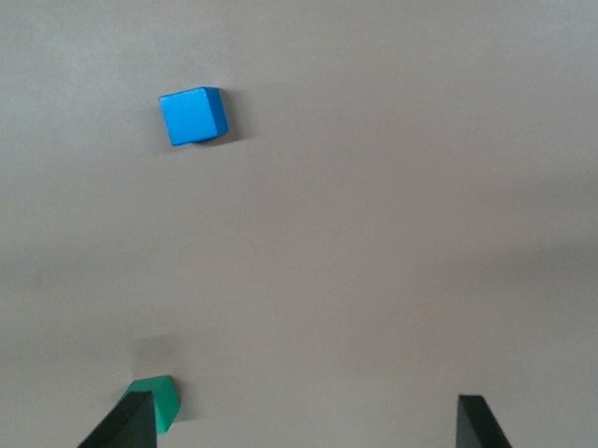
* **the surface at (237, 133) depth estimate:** 22.2 in
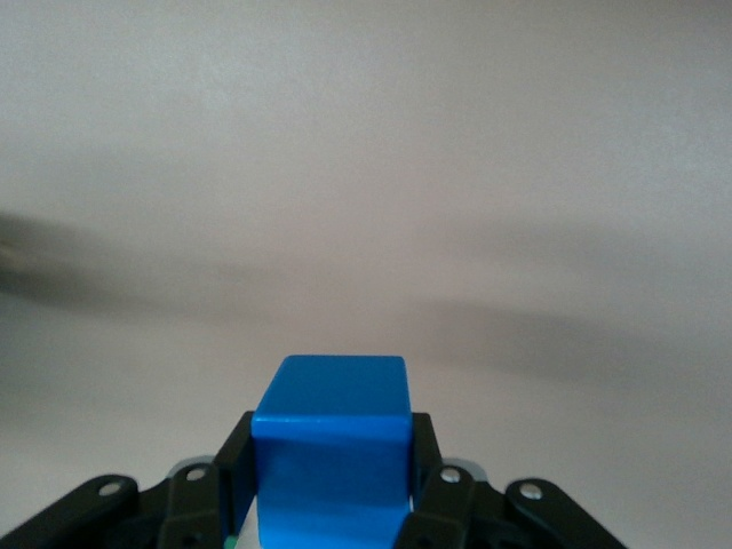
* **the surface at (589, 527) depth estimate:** 3.7 in
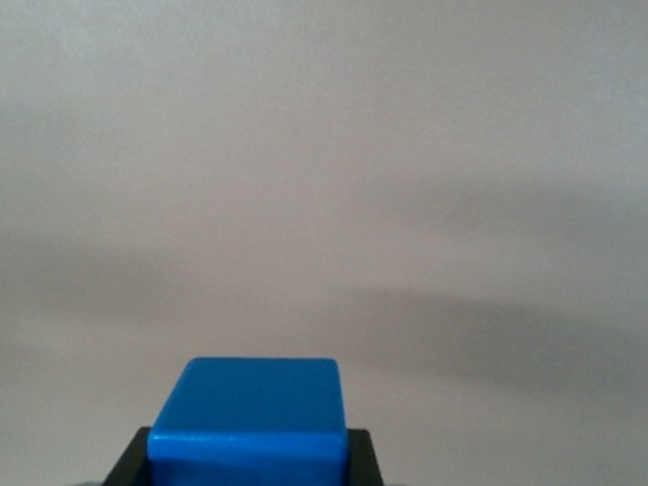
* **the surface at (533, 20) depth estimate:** 12.6 in
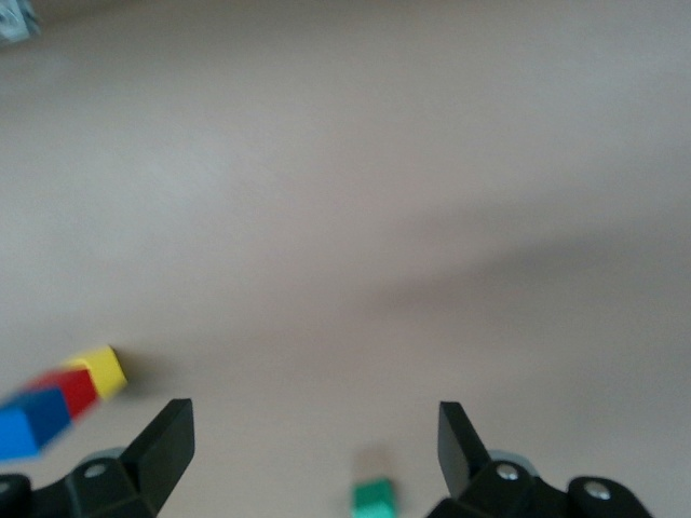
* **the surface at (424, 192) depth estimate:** 19.0 in
